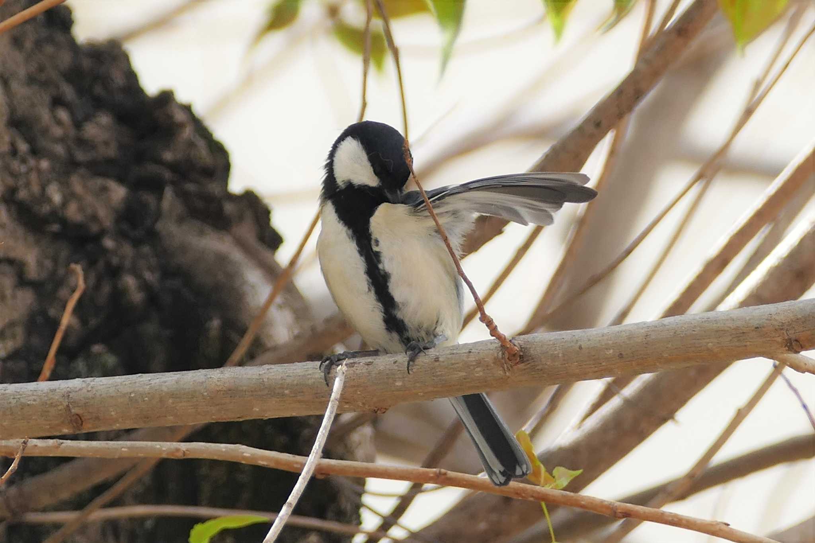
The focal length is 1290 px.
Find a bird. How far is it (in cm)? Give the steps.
Location: (417, 259)
Edges: (371, 120), (498, 484)
Size in pixels = √((498 − 371)² + (484 − 120)²) = 386 px
Real size ≈ 12.9 cm
Depth = focal length × real size / size in pixels = 1290 × 12.9 / 386 = 43.1 cm
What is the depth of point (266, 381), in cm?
34.7
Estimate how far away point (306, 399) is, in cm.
34.9
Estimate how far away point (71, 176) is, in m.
0.474
